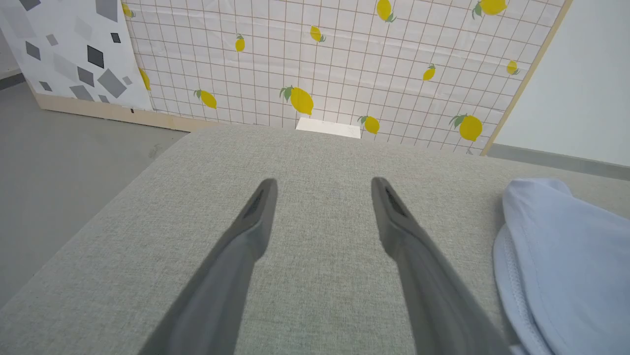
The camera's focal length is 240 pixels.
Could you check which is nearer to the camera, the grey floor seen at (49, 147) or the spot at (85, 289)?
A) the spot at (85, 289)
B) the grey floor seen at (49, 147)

A

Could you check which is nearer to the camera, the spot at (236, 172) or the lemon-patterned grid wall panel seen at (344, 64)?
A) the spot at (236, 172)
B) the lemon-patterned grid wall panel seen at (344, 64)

A

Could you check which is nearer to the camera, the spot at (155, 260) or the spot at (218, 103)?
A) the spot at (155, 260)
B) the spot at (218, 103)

A

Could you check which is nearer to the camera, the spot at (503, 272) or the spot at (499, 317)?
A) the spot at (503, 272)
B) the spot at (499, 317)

B

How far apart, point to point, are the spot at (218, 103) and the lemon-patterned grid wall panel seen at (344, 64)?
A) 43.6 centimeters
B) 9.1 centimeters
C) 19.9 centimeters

A

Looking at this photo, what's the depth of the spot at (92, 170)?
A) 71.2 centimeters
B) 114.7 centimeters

A

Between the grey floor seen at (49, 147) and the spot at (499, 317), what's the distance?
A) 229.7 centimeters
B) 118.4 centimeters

B

